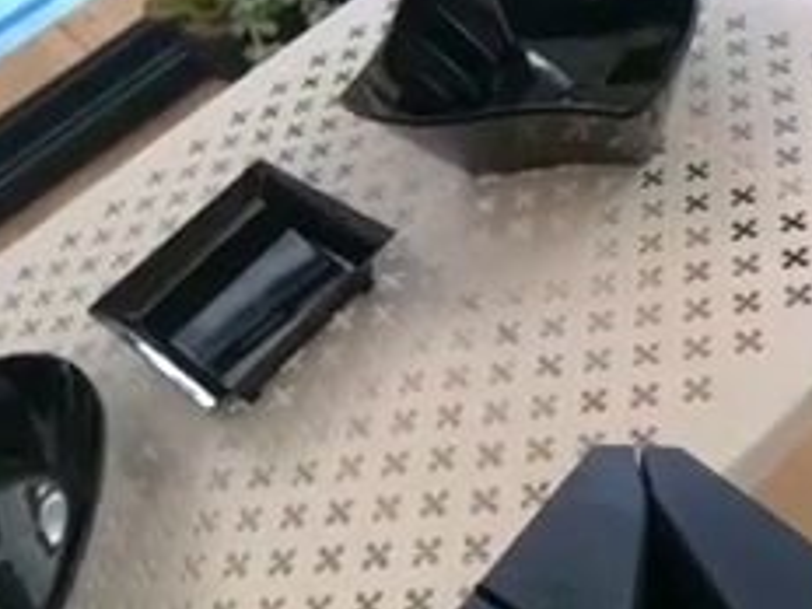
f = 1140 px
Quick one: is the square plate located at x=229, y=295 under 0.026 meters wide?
no

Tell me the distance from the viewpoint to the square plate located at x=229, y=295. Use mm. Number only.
299

